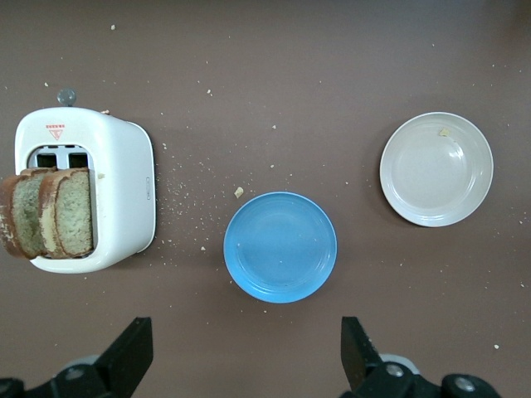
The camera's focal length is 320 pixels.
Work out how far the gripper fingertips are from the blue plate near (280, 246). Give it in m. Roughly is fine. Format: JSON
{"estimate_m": 0.42}
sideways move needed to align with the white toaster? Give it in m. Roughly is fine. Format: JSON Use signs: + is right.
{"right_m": -0.19}
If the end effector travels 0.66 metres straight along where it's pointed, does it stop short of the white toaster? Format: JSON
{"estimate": false}
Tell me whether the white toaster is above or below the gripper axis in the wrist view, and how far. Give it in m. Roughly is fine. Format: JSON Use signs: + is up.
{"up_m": 0.05}
